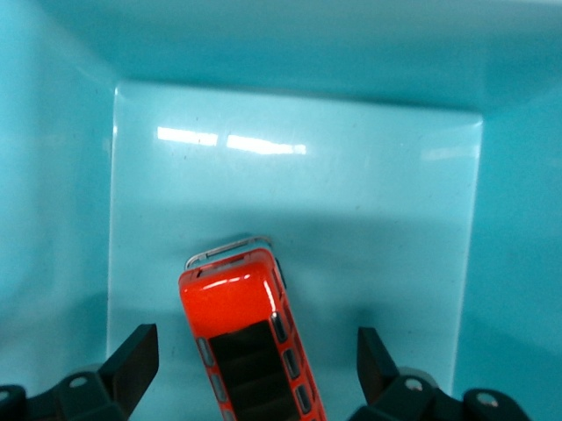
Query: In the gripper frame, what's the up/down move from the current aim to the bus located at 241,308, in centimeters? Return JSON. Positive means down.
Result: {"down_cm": -1.9}
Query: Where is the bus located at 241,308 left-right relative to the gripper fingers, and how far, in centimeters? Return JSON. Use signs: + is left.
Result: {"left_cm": 0.7}
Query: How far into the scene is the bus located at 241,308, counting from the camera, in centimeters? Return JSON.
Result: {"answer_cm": 14.8}
